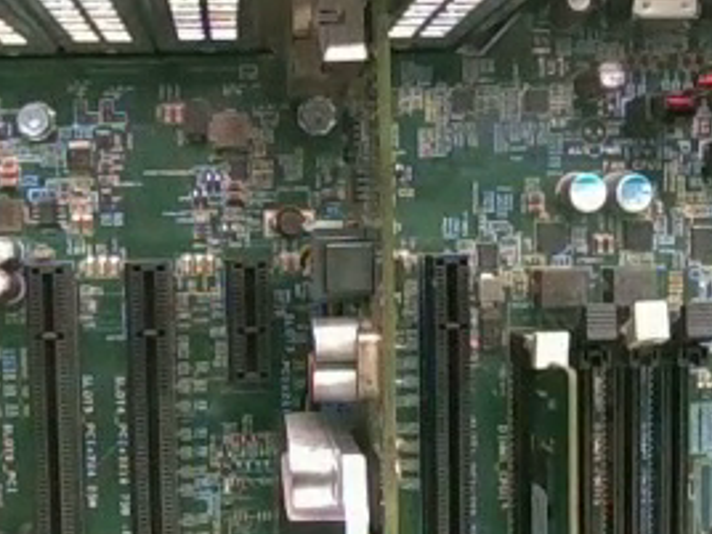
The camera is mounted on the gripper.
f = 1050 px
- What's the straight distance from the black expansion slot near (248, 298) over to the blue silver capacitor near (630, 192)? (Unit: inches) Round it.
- 3 inches
